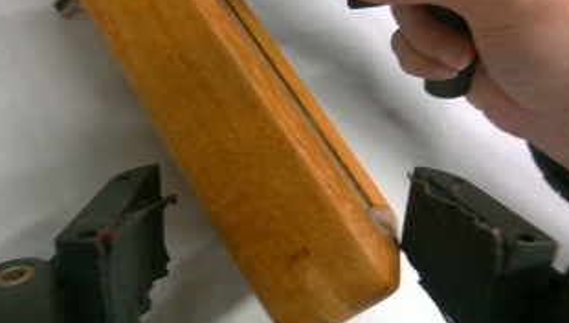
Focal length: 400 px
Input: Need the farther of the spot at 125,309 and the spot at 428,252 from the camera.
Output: the spot at 428,252
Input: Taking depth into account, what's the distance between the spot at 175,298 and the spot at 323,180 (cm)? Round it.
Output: roughly 7 centimeters
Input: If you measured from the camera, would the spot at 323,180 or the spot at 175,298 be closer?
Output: the spot at 323,180
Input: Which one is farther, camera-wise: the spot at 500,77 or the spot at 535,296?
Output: the spot at 500,77
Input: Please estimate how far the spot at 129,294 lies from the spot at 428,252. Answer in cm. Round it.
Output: roughly 7 centimeters
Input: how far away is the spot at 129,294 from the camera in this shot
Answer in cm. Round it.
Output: roughly 7 centimeters
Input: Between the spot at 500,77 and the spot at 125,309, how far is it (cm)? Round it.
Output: roughly 17 centimeters
